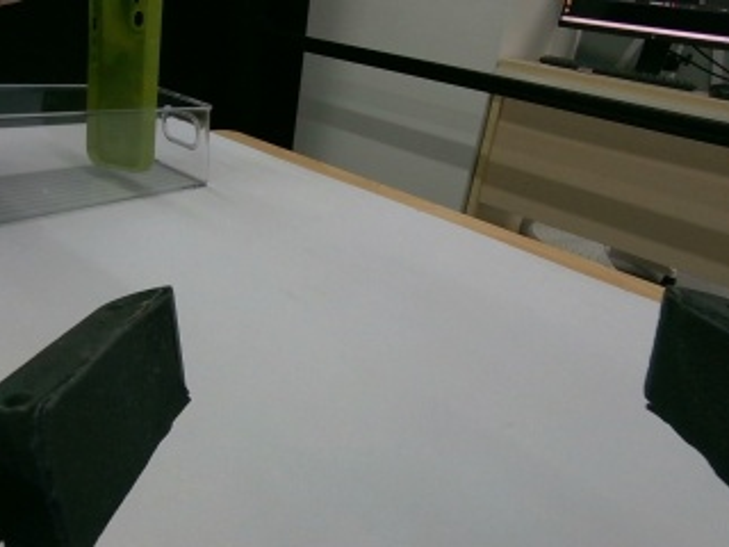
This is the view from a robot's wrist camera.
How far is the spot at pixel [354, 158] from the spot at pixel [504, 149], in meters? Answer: roughly 0.54 m
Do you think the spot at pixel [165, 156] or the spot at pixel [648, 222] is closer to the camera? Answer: Looks like the spot at pixel [165, 156].
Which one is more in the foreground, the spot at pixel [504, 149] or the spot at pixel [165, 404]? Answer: It looks like the spot at pixel [165, 404] is nearer.
